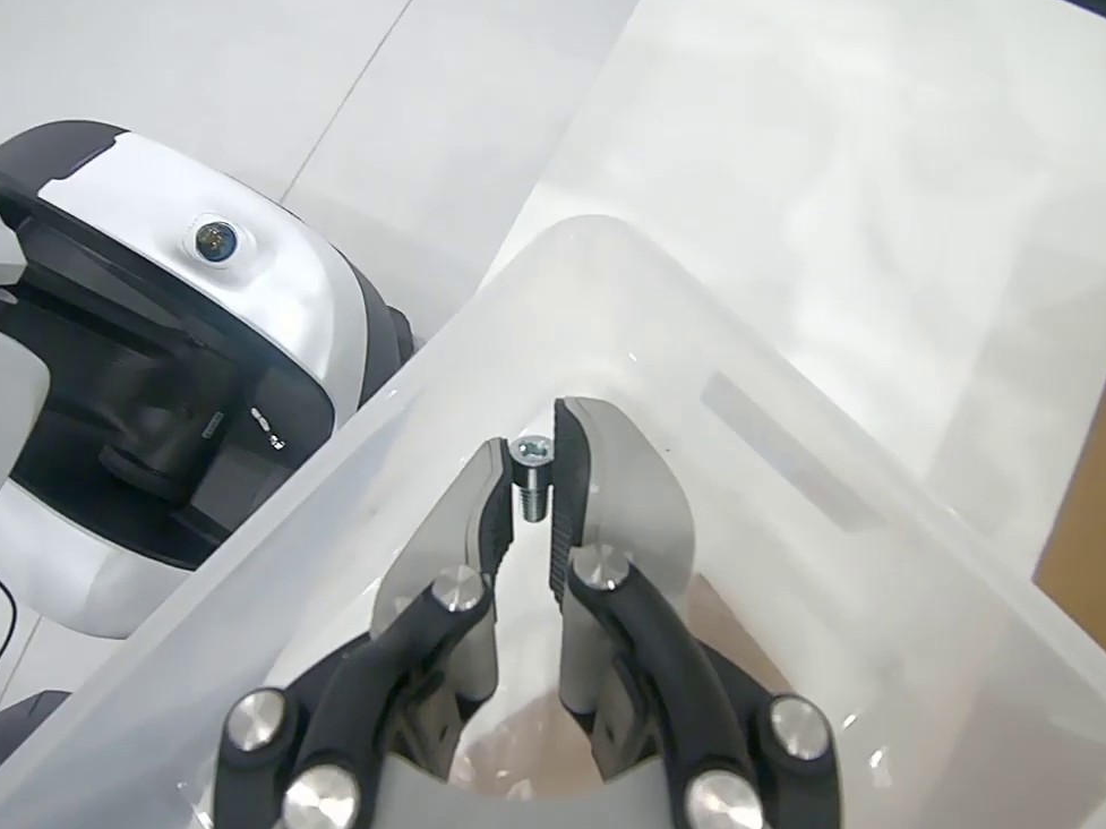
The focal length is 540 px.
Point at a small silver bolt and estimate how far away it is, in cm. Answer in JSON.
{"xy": [533, 488], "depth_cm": 11.5}
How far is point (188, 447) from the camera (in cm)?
72.1
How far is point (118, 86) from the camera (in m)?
1.193
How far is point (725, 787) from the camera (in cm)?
5.5
